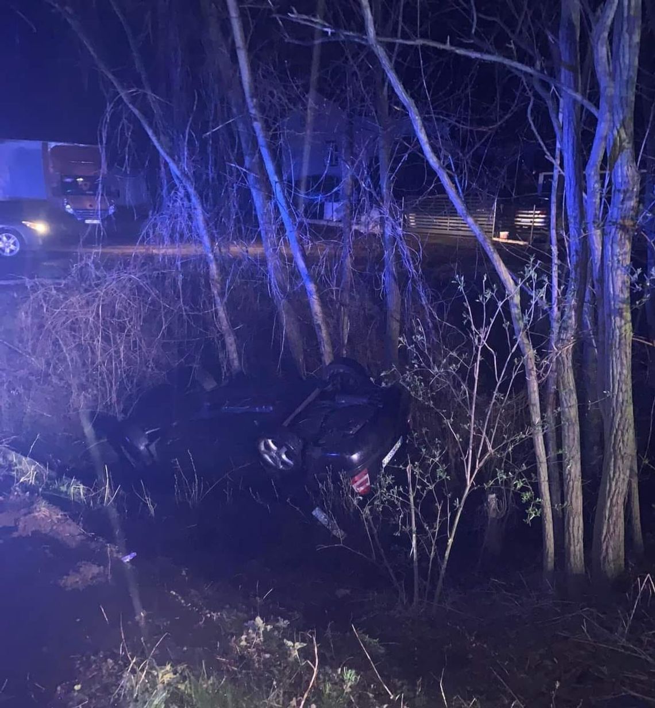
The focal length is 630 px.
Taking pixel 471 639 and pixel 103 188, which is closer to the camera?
pixel 471 639

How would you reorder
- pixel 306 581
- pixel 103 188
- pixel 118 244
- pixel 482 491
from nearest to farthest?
pixel 306 581 < pixel 482 491 < pixel 103 188 < pixel 118 244

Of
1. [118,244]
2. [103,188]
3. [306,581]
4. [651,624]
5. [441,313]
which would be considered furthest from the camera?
[118,244]

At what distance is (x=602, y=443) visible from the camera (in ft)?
18.2

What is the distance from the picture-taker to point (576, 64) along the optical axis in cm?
420

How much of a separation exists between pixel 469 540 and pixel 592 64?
4228mm

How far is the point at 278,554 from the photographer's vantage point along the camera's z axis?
5.65 metres

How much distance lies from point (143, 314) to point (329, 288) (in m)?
2.51

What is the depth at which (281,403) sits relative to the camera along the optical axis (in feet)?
21.6

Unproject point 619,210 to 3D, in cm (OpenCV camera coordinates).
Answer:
(182, -90, 390)

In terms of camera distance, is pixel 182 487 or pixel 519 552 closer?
pixel 519 552

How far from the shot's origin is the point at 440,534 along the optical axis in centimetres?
600

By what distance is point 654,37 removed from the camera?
6074mm

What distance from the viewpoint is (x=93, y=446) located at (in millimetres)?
7258

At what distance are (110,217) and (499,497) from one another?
9616 mm

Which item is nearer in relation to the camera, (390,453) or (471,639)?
(471,639)

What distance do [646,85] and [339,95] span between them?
3614 mm

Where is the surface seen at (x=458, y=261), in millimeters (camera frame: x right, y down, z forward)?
(2325, -1638, 11086)

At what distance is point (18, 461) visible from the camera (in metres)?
6.73

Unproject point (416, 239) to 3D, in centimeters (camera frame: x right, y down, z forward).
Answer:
(113, -146, 795)

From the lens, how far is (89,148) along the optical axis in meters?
14.9

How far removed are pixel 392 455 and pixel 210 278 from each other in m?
3.90

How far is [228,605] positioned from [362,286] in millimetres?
4988
